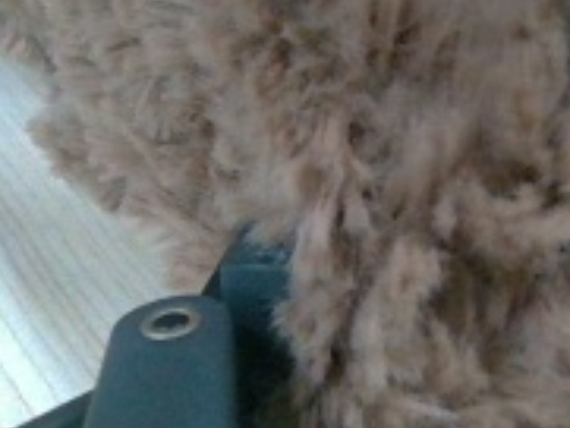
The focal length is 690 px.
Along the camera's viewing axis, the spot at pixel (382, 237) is 3 inches out.
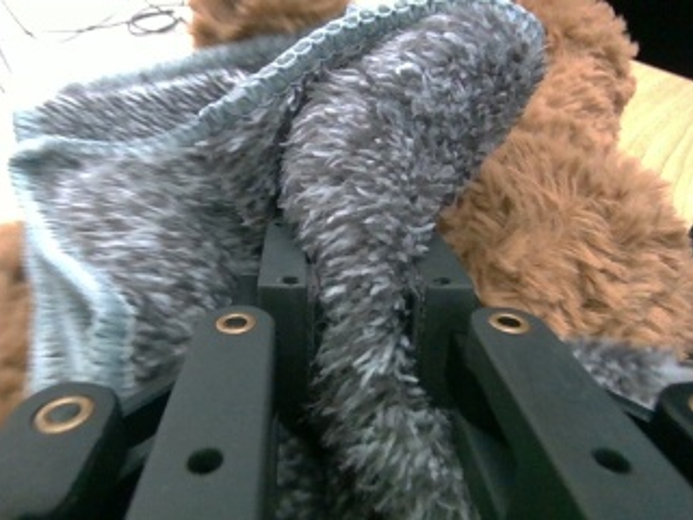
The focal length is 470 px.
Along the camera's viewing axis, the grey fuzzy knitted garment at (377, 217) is 4 inches out.
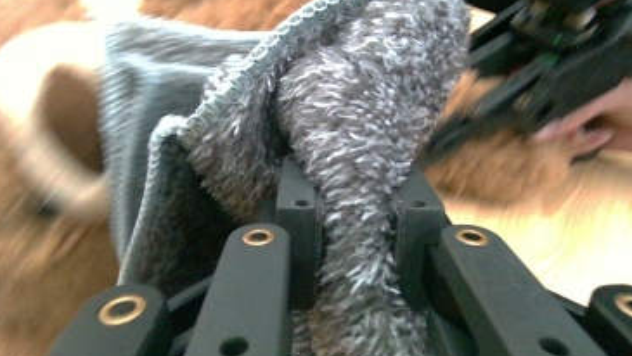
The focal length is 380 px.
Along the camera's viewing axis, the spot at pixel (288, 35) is 4 inches out.
